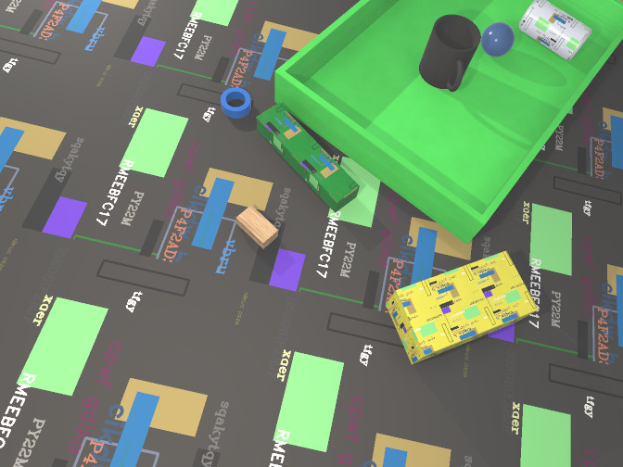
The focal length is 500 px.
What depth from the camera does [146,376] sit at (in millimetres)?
667

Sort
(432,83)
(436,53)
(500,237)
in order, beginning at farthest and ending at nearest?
(432,83) → (436,53) → (500,237)

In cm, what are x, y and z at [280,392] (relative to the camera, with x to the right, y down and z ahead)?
(-4.0, 21.1, 66.8)

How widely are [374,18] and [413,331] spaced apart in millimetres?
610

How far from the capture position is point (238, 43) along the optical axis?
90.7cm

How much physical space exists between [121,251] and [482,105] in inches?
25.67

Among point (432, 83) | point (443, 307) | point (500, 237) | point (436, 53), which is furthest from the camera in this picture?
point (432, 83)

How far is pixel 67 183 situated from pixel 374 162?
46.1 cm

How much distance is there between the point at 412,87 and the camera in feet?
2.93

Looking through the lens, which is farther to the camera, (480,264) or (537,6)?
(537,6)

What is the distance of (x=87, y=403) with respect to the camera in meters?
0.65

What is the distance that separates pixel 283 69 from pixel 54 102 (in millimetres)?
367

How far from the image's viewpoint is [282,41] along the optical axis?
917 millimetres

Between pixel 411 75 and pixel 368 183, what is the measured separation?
24.4cm

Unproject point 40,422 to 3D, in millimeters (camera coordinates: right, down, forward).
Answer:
(-330, 230, 638)

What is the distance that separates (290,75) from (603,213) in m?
0.57

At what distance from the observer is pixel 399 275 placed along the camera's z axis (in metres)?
0.75

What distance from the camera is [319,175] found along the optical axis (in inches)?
30.12

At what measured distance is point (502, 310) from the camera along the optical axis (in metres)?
0.66

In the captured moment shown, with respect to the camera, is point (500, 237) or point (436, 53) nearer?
point (500, 237)

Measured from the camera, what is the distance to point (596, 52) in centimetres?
96.5

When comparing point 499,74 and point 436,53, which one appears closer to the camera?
point 436,53

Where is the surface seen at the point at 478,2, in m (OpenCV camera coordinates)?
(0.340, -0.471, 0.996)
